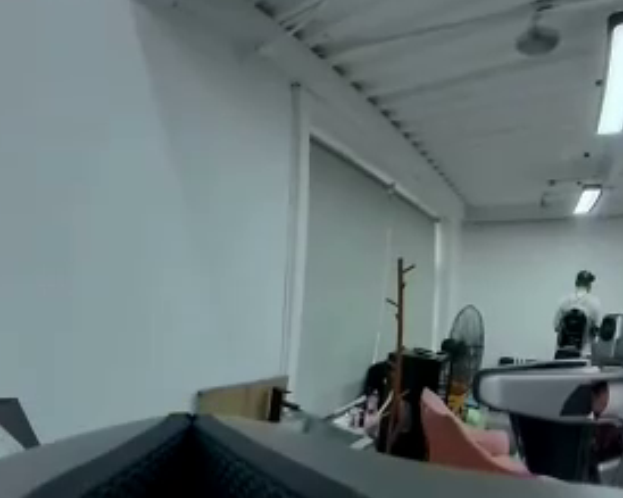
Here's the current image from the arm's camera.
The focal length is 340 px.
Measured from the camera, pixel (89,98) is 0.954 metres away.
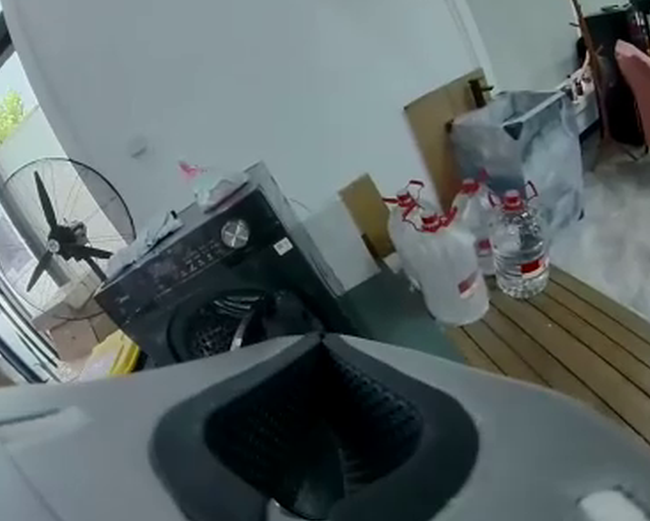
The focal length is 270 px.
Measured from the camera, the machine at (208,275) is 0.648 metres away.
